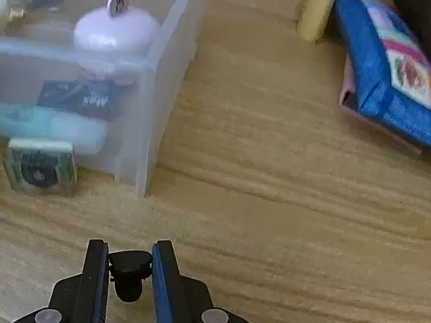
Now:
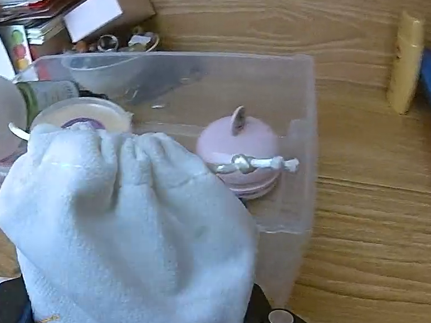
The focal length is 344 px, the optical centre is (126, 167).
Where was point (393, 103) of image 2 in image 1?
[303, 30]
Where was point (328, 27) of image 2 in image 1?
out of view
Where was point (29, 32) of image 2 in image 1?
out of view
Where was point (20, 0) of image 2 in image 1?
out of view
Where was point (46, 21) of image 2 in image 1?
out of view
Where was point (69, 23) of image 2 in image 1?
out of view
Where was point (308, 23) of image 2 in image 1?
out of view
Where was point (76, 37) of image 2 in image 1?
out of view
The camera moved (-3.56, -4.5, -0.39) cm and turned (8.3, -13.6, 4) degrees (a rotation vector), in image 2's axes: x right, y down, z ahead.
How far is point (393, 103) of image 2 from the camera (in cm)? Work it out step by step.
Match in image 1: (303, 30)
Lens distortion: too large to triangulate
Depth by eye ≈ 26.7 cm
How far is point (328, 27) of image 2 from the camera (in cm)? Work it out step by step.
Match in image 1: out of view, so can't triangulate
Depth by eye ≈ 29.2 cm
